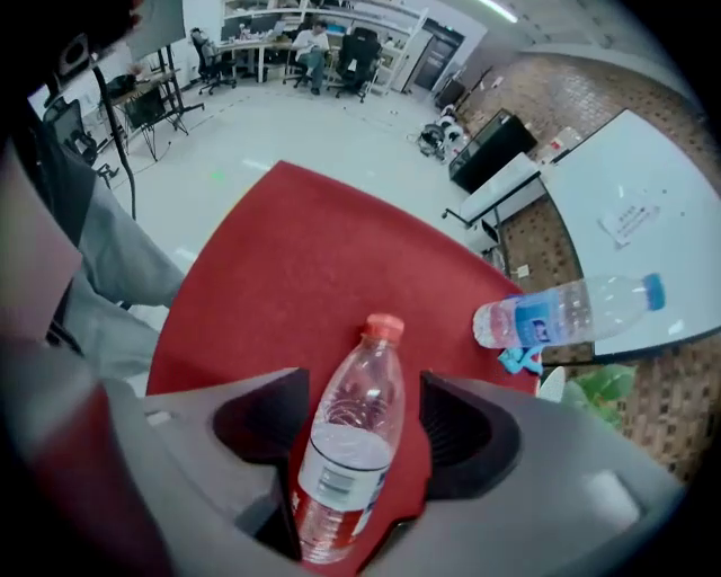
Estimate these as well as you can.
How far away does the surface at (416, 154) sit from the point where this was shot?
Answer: The surface at (416, 154) sits about 1715 millimeters away.
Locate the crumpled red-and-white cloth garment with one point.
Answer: I can't see the crumpled red-and-white cloth garment here.
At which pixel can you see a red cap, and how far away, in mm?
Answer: (385, 328), 157 millimeters
